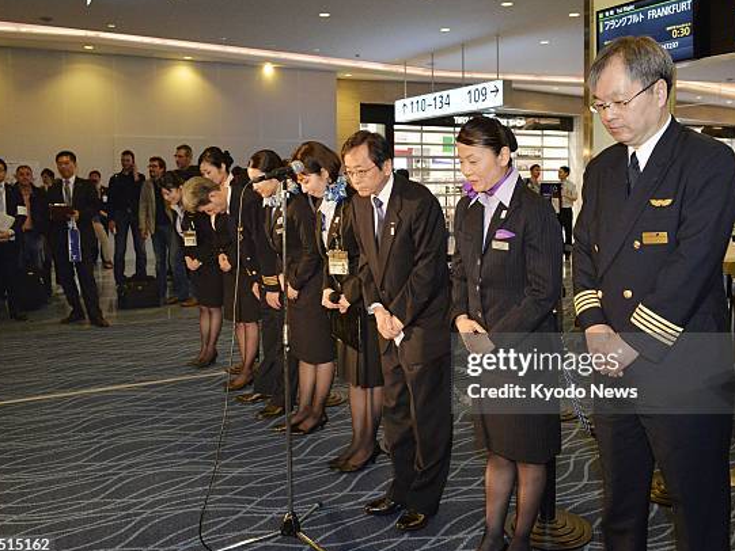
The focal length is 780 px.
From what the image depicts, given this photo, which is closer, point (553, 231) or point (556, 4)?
point (553, 231)

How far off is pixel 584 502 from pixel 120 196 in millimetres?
8783

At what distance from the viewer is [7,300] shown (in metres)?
9.40

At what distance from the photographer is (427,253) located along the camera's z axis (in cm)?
303

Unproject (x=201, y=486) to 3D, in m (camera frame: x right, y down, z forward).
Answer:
(-0.78, 0.99, 3.69)

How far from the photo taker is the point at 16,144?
13.1m

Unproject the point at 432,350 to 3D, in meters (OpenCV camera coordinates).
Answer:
(0.25, 0.29, 3.00)

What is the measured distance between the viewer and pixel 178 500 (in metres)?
3.51

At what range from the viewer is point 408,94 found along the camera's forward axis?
17.6m

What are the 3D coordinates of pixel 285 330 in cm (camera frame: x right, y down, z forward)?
(-33, 22, 314)

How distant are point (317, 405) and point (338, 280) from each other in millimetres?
1065

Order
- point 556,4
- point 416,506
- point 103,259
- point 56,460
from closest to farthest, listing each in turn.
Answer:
point 416,506, point 56,460, point 556,4, point 103,259

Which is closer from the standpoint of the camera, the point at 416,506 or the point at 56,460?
the point at 416,506

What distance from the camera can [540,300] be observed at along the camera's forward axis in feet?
8.16

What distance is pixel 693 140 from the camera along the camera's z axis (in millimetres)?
2002

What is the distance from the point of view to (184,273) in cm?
993

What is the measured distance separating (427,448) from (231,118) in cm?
1253

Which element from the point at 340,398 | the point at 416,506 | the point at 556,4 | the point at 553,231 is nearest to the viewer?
the point at 553,231

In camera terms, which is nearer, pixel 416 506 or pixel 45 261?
pixel 416 506

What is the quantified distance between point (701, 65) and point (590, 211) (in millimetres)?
3699

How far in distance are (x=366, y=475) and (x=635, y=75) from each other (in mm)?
2398

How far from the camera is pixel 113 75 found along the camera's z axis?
13.7 m

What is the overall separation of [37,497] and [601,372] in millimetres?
2703
